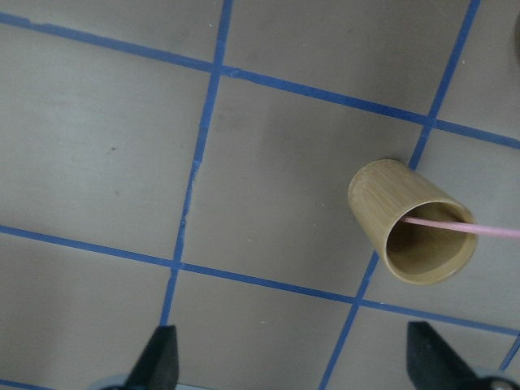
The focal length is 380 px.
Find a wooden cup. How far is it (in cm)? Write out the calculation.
Position in the image: (423, 255)
Opposite edges: (349, 185), (464, 264)
Span in the image = √((464 − 349)² + (264 − 185)²) = 140 px
Physical span ≈ 14.1 cm
Depth = focal length × physical span / span in the image = 380 × 14.1 / 140 = 38.3 cm
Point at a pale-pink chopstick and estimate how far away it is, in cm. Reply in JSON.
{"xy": [468, 227], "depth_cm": 31.4}
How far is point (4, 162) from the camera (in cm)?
41.9
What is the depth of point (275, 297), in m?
0.48
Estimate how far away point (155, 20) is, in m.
0.37
